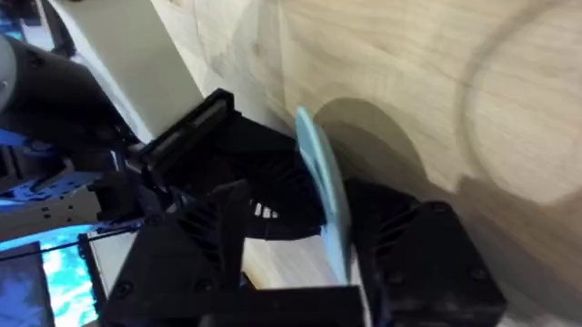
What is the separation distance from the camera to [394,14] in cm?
16.5

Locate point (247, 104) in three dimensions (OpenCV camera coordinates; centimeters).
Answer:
(-4.6, -5.2, 32.2)

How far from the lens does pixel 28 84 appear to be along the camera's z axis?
0.636ft

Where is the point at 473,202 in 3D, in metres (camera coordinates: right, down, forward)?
(0.085, 0.021, 0.159)

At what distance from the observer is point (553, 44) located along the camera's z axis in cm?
11.7

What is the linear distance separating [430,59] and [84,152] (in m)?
0.24

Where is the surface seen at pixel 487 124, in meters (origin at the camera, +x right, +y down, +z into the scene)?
(0.083, -0.015, 0.143)

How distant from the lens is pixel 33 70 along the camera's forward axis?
196mm

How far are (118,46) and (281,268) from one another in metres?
0.27

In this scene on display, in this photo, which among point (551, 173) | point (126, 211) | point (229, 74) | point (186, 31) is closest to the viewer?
point (551, 173)

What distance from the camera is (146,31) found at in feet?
0.71

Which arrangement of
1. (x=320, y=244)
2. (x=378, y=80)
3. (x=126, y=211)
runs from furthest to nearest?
(x=126, y=211)
(x=320, y=244)
(x=378, y=80)

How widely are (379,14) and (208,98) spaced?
0.478 feet

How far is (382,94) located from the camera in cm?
18.6

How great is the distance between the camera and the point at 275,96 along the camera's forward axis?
10.87 inches

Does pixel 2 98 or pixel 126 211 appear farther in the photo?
pixel 126 211

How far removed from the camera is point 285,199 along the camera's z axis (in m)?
0.23

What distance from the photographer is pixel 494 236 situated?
0.510 ft

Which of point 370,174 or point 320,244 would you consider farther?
point 320,244

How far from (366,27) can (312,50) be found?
4.9 cm

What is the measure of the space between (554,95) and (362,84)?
0.312ft
